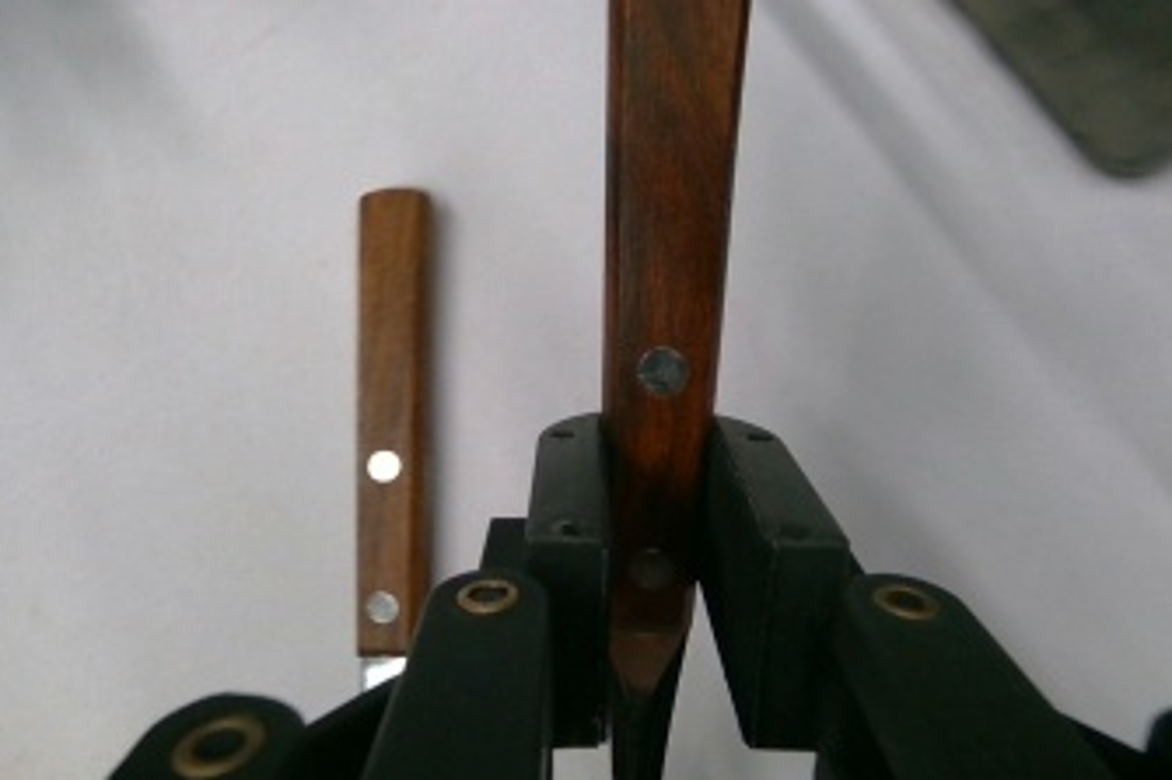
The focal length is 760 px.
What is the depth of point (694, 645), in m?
0.138
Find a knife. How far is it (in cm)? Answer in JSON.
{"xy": [393, 571], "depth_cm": 14.6}
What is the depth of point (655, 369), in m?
0.087
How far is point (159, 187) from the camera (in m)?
0.183
